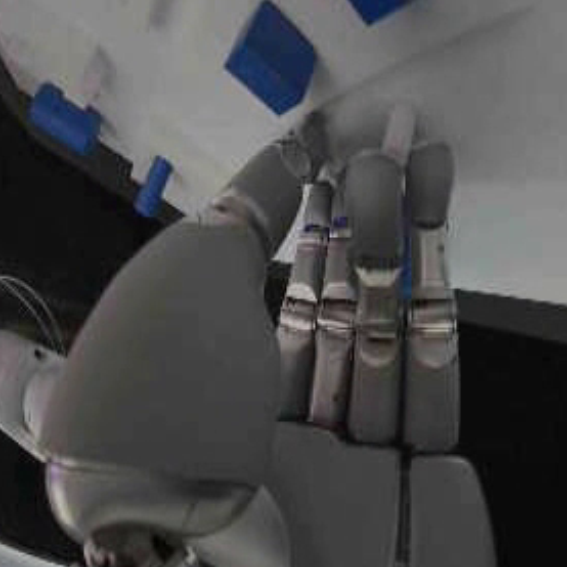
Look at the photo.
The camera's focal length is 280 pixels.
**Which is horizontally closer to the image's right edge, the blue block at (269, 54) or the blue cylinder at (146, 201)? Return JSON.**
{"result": "the blue block"}

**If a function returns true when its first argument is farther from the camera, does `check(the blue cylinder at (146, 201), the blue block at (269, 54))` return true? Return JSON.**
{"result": "yes"}

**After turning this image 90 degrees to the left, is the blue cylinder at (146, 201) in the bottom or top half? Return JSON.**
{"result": "bottom"}

